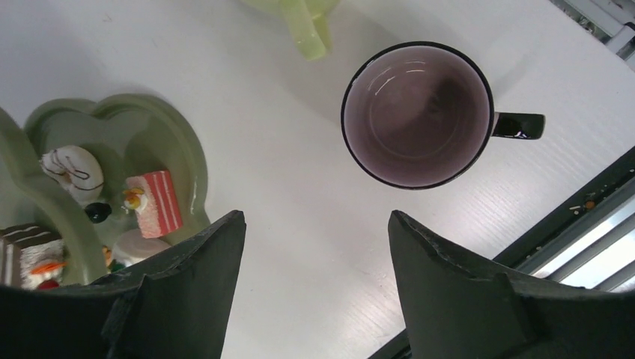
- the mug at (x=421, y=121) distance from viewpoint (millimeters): 268
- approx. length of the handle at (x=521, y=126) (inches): 1.1
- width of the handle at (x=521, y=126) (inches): 0.6
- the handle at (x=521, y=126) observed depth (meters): 0.190
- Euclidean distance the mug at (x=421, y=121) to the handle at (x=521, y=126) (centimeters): 8.8
